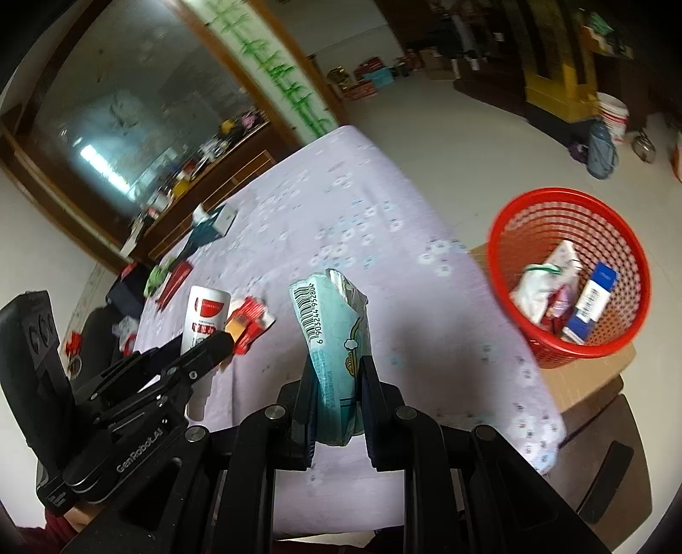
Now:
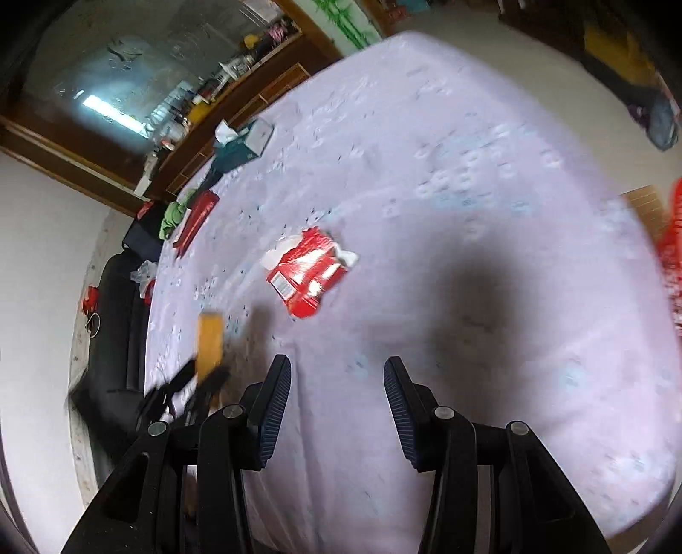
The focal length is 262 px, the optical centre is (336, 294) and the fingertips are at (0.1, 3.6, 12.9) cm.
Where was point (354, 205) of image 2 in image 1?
[275, 272]
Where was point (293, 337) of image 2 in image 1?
[232, 370]
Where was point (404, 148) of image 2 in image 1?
[310, 232]
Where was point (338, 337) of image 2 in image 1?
[257, 365]
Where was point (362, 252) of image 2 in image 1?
[275, 306]
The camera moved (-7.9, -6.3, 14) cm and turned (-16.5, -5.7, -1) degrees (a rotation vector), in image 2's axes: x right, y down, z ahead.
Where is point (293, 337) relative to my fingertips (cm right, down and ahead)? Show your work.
In image 1: (232, 370)
Lens distortion: too large to triangulate
Depth ≈ 27.3 cm
Right of the camera = (x - centre x) * depth / focal length = (293 - 336) * 27.3 / 262 = -4.5 cm
Down from the camera = (y - centre y) * depth / focal length = (337 - 294) * 27.3 / 262 = 4.5 cm
From the fingertips = (right, down, depth) - fingertips = (-4.5, 4.5, 27.3) - (0.1, 3.6, 12.9) = (-4.6, 0.9, 14.4) cm
Would the fingertips close on that exact spot? no
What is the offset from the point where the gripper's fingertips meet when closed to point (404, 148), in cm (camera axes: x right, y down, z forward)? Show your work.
In image 1: (310, 232)
Lens distortion: too large to triangulate
Depth ≈ 26.4 cm
Right of the camera ≈ 8.0 cm
Down from the camera ≈ -17.0 cm
From the fingertips = (right, down, depth) - fingertips = (8.0, -17.0, 26.4) - (0.1, 3.6, 12.9) = (7.9, -20.6, 13.5) cm
Would the fingertips close on that exact spot? no
